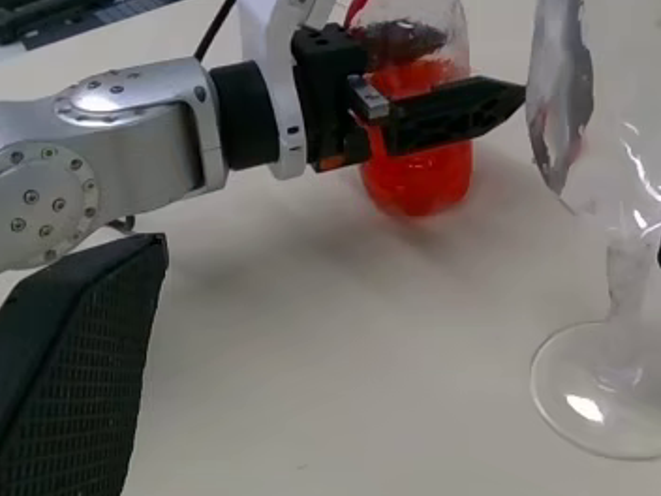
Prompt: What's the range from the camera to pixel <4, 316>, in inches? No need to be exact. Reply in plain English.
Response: In this image, the depth of pixel <4, 316> is roughly 3 in.

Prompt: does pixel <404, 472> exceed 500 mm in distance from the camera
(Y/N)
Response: N.

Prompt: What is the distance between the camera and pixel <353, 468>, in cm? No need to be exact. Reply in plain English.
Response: The camera is separated from pixel <353, 468> by 28 cm.

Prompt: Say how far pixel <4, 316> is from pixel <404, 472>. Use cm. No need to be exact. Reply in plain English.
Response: The distance separating pixel <4, 316> and pixel <404, 472> is roughly 23 cm.

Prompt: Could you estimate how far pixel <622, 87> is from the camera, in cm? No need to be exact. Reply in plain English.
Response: Pixel <622, 87> appears at a camera distance of 19 cm.

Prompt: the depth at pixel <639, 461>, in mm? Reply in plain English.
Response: The distance from the camera to pixel <639, 461> is 270 mm.

